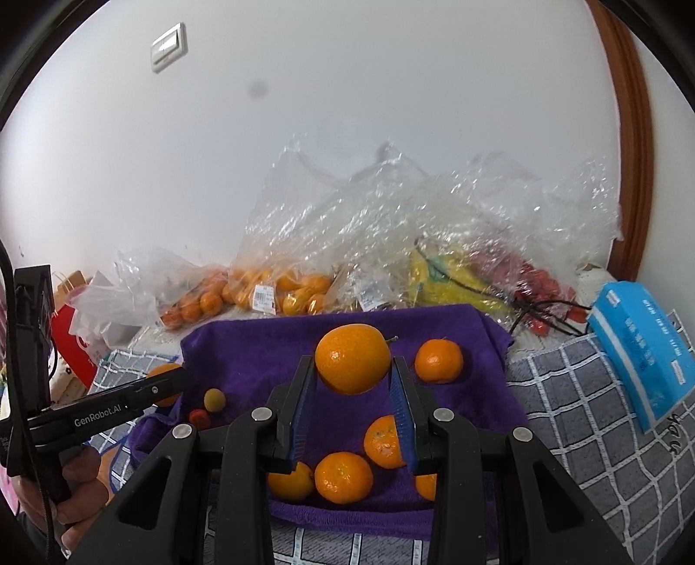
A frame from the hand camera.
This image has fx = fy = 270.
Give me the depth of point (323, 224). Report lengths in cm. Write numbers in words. Thirty-five centimetres.
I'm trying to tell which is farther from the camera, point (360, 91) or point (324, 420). Point (360, 91).
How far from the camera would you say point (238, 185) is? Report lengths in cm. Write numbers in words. Thirty-eight centimetres.
